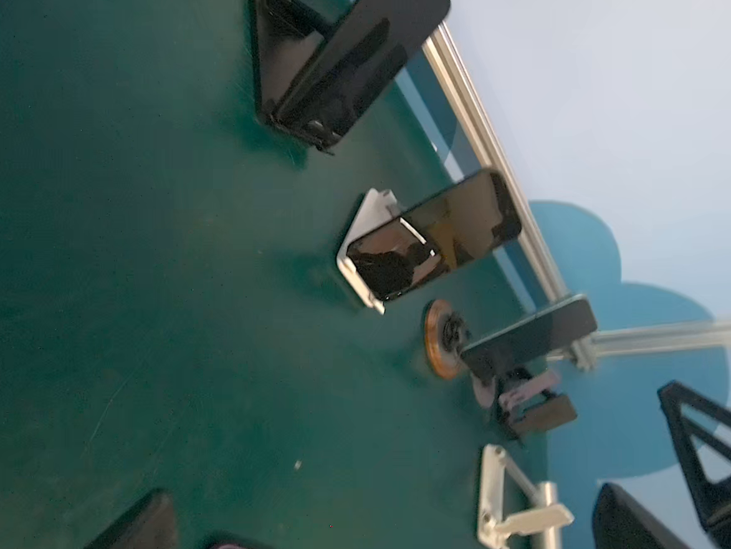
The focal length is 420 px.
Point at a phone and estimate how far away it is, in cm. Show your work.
Position in the image: (465, 222)
Opposite edges: (363, 279), (510, 197)
Size in pixels = sqrt((510 - 363)**2 + (279 - 197)**2) = 168 px
Actual size ~ 13.6 cm
Depth = focal length * actual size / size in pixels = 420 * 13.6 / 168 = 34.0 cm
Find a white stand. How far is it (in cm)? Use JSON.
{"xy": [382, 204], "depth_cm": 44.4}
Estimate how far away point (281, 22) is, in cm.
36.2
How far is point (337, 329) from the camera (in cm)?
36.5
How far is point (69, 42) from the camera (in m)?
0.226
